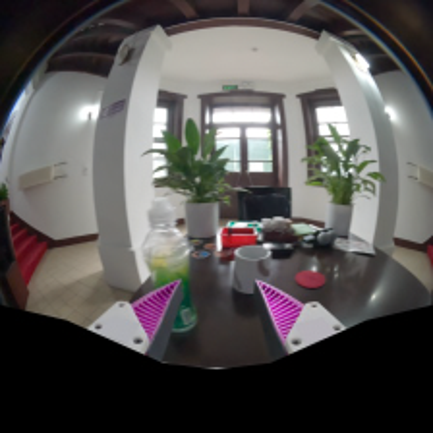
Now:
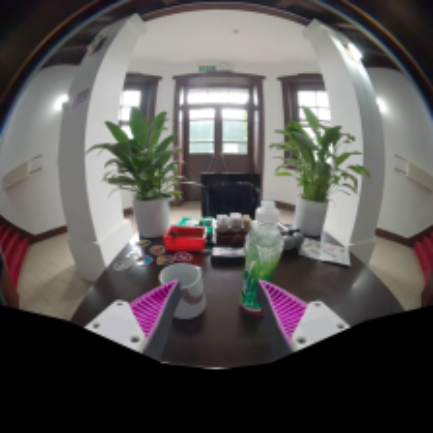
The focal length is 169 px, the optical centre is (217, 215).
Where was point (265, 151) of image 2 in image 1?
[290, 169]
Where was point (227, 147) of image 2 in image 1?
[252, 166]
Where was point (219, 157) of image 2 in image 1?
[246, 176]
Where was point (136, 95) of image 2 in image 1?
[163, 113]
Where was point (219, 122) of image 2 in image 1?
[244, 141]
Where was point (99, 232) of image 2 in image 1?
[135, 239]
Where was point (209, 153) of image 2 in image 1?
[236, 172]
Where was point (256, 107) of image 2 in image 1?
[278, 125]
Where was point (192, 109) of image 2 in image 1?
[218, 128]
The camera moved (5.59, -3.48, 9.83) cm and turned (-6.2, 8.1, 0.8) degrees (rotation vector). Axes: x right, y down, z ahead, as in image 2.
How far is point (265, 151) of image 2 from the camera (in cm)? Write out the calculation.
Same point in image 1: (290, 169)
Lens distortion: too large to triangulate
Estimated depth ≈ 288.8 cm
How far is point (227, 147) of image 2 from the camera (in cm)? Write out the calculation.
Same point in image 1: (252, 166)
Lens distortion: small
With the camera's turn undone = (252, 166) rotated by (6.2, -8.1, -0.8) degrees = (228, 146)
Shift in x = 228 - 227 = 1 px, too small to triangulate
Estimated depth ≈ 321.4 cm
